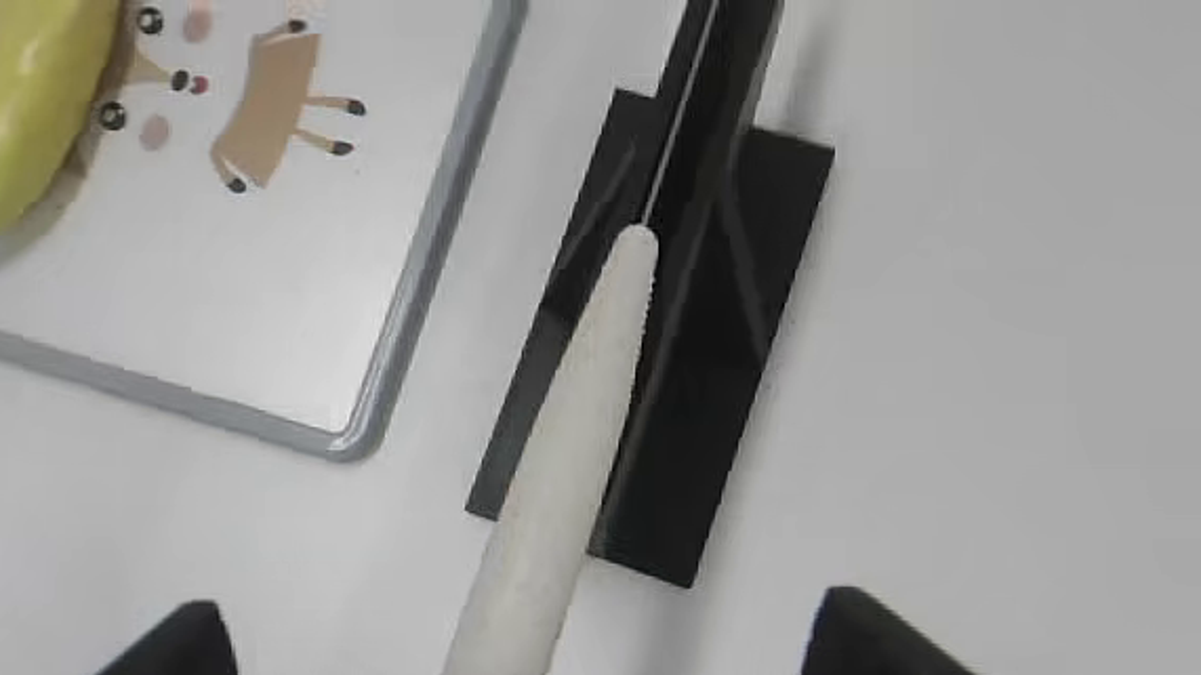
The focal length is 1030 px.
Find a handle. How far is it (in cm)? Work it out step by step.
Location: (531, 570)
Edge pixels: (495, 526), (584, 556)
Span in pixels = sqrt((584 - 495)**2 + (556 - 526)**2) = 94 px
Real span ~ 1.9 cm
Distance = focal length * real span / span in pixels = 1030 * 1.9 / 94 = 20.8 cm
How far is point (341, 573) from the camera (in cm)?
34.7
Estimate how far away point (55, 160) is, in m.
0.356
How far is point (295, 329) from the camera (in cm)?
35.5
